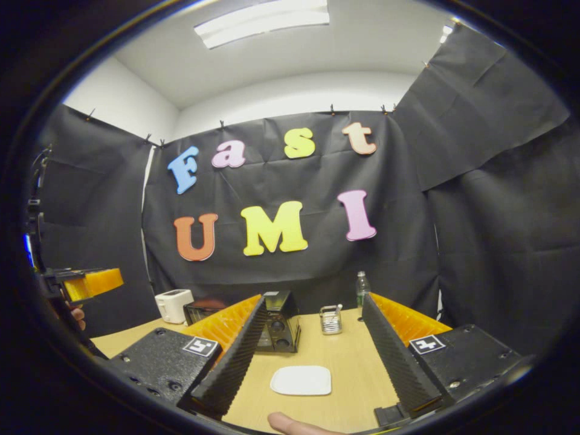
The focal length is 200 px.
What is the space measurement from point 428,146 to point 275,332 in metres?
1.190

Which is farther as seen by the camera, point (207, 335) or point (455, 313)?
point (455, 313)

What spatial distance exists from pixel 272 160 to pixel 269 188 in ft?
0.749

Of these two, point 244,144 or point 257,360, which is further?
point 244,144

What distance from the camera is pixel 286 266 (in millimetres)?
1003

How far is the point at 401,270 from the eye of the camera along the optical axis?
864 mm

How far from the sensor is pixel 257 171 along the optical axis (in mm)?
1187

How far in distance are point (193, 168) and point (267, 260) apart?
90.9cm

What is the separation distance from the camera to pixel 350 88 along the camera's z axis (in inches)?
65.79

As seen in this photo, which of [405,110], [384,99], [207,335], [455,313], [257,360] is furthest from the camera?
[384,99]

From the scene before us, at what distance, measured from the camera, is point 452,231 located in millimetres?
687

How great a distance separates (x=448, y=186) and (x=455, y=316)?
2.545ft

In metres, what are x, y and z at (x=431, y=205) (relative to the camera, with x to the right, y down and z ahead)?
(0.768, -0.080, 0.847)

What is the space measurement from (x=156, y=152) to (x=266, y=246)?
1.347 m

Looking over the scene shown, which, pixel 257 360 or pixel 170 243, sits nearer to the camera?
pixel 257 360

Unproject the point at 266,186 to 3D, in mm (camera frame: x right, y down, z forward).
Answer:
(-144, -214, 1157)

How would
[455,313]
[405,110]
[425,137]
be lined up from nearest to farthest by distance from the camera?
1. [455,313]
2. [425,137]
3. [405,110]

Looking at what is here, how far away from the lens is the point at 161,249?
3.526 ft

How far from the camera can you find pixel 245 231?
3.572 feet

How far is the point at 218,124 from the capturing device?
55.78 inches

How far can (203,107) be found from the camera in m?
2.037

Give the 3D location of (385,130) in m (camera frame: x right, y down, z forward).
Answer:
(0.623, -0.674, 1.061)

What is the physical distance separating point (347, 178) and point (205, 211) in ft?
2.939
